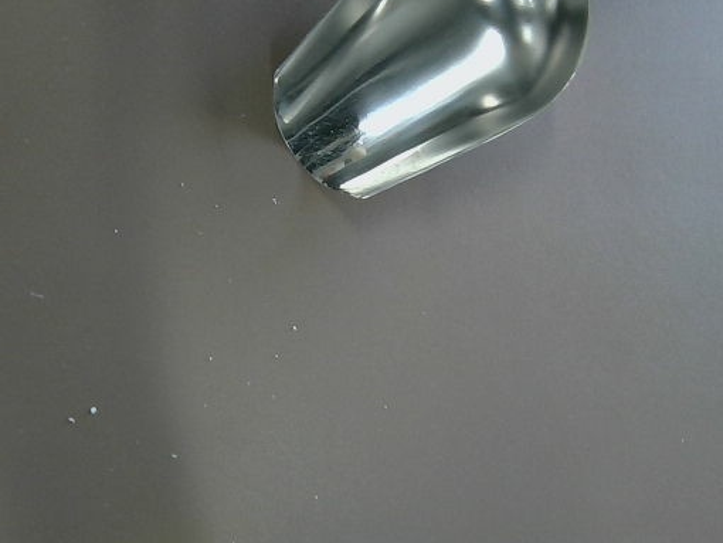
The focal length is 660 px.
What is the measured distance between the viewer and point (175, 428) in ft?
1.053

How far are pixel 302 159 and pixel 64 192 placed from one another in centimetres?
11.1

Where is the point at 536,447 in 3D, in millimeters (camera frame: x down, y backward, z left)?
(92, -346, -91)

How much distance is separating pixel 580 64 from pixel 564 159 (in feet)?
0.159

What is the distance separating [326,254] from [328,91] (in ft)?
0.257

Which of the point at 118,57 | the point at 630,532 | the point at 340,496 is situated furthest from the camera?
the point at 630,532

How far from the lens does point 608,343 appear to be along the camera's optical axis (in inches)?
13.58

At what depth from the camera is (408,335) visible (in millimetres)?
331

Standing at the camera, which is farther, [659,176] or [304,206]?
[659,176]

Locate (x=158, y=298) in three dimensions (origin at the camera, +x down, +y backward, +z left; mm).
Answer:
(13, -313, 97)

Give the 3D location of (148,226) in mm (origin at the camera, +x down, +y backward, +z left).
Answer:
(-21, -309, 101)

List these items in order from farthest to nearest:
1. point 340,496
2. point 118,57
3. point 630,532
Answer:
point 630,532 → point 340,496 → point 118,57

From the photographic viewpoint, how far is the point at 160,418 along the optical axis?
1.048ft

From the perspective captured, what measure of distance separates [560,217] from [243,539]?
0.746 ft

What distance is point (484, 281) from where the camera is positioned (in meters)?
0.333

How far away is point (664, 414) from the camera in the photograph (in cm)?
35.3

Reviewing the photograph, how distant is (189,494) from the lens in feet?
1.067

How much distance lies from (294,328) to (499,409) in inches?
4.50

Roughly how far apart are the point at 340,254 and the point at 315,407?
3.04 inches

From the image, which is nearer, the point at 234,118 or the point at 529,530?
the point at 234,118

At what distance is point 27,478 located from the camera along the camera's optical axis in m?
0.315

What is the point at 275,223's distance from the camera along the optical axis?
0.317 m
